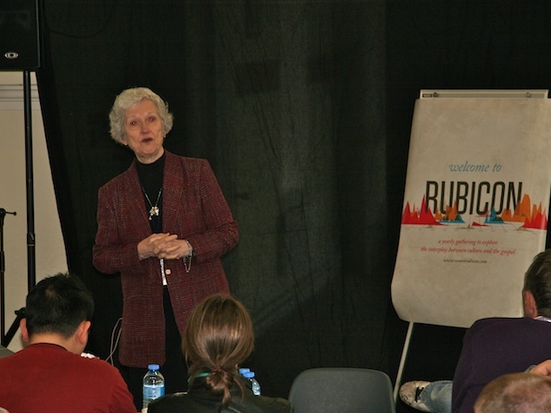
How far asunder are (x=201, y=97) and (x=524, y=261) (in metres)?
2.08

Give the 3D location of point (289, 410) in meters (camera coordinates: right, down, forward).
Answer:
(0.04, 0.53, 4.57)

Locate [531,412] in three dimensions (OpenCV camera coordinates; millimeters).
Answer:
(451, 363, 3105)

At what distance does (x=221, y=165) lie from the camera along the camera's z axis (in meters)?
9.59

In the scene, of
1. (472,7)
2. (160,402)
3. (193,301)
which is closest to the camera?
(160,402)

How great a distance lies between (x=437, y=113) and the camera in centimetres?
878

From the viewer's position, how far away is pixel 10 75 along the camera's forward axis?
35.7 ft

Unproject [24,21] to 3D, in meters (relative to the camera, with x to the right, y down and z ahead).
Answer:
(-1.31, -0.97, 9.23)

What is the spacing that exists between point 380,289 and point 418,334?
318 mm

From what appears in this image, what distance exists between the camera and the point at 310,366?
31.9ft

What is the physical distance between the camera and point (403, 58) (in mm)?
9270

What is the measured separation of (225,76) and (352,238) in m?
1.11

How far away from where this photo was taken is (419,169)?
8.78m

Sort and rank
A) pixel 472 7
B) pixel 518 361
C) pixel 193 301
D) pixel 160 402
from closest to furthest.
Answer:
pixel 160 402, pixel 518 361, pixel 193 301, pixel 472 7

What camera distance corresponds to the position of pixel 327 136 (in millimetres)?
9510

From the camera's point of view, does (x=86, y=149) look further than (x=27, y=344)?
Yes

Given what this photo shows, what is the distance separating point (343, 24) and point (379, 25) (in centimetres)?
19

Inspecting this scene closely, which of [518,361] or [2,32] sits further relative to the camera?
[2,32]

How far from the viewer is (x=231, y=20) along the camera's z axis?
941cm

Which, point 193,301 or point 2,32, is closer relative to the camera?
point 193,301

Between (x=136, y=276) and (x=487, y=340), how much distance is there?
2641 mm

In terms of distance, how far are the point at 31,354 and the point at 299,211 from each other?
16.6 feet

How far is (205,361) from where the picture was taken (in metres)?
4.57
